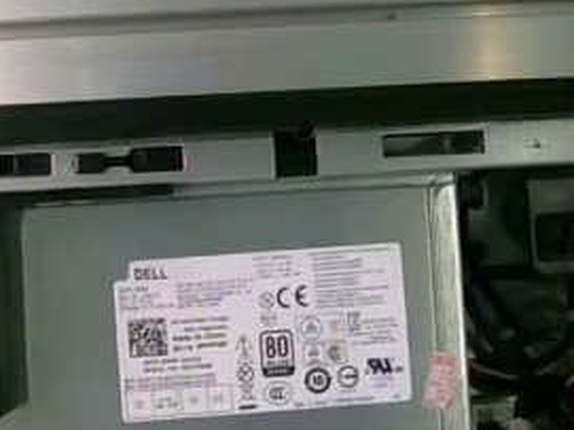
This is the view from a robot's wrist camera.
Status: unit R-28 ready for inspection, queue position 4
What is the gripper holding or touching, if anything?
No gripper can be seen in the photo, and nothing is visibly being held.
What distance separates the spot at pixel (270, 238) from the camera? Use m. Tell me briefly.
Looks like 0.223 m.
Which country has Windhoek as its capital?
Namibia
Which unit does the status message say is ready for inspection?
Unit R-28
please estimate depth for the power supply box at (221, 339)
Use m. Tell me briefly.
Close to 0.220 m.
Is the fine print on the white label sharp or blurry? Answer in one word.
Blurry
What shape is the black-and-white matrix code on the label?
The matrix code is roughly square.
How far is the spot at pixel (7, 253) from where the picture was taken? Use m. Tell me briefly.
About 0.212 m.
Roughly how far is the spot at pixel (45, 198) from the power supply box at (221, 339) in the actual scene? Use m. Tell me briefly.
About 0.059 m.
